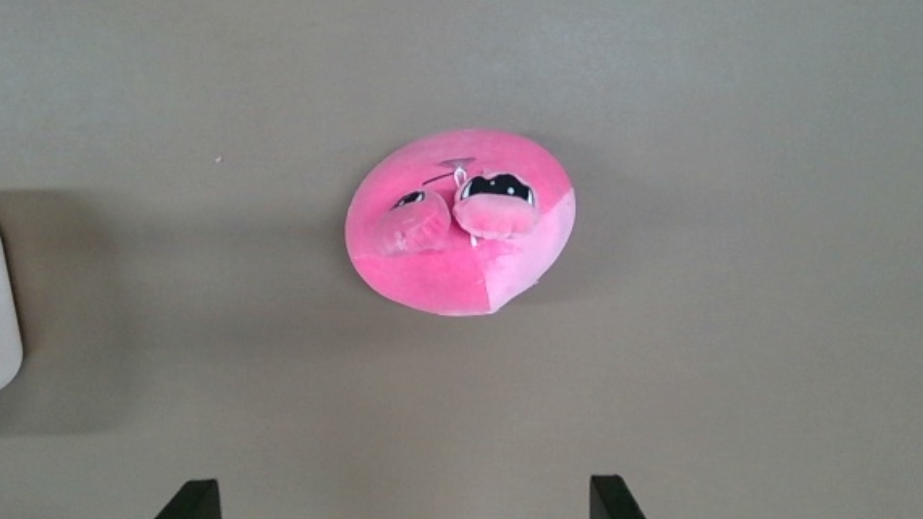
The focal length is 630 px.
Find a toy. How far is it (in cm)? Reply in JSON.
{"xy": [461, 219], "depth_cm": 41.7}
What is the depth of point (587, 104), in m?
0.565
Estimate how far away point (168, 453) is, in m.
0.658
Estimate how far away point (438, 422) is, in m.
0.638
